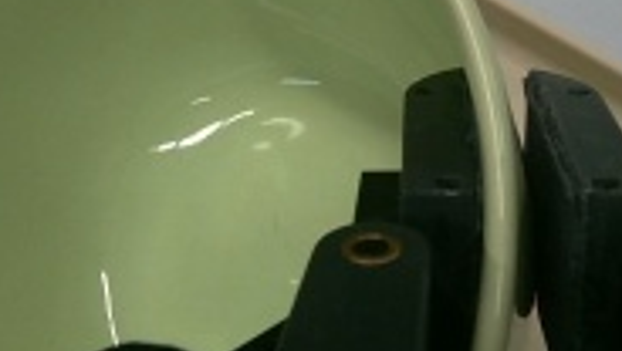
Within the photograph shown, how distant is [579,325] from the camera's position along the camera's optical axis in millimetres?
72

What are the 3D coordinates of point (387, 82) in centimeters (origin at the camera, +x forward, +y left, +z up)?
(11.8, -1.2, 1.5)

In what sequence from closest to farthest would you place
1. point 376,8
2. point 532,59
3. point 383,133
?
point 376,8, point 383,133, point 532,59

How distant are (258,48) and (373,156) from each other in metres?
0.028

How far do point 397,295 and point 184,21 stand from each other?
0.076 metres

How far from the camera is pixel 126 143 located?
0.142 m

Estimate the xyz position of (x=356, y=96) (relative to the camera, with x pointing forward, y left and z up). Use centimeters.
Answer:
(12.7, -0.8, 1.4)

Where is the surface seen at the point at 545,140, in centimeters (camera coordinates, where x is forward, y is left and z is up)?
(8.2, -2.7, 0.4)

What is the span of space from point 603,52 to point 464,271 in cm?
11.5

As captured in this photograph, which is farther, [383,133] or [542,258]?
[383,133]

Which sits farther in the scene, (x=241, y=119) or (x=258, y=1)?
(x=241, y=119)

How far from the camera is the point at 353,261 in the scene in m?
0.066

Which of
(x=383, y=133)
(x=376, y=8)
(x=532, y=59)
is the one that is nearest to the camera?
(x=376, y=8)

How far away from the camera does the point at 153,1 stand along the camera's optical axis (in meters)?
0.118

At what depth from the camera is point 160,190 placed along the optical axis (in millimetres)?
145

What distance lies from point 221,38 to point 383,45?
0.107 ft

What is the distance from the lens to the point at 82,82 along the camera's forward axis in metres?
0.130

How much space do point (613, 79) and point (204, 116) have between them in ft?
0.311

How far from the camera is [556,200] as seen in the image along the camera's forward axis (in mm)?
75

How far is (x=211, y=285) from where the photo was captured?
14.2 cm

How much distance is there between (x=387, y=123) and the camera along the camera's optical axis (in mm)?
126

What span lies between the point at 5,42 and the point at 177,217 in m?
0.045

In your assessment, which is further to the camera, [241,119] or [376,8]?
[241,119]
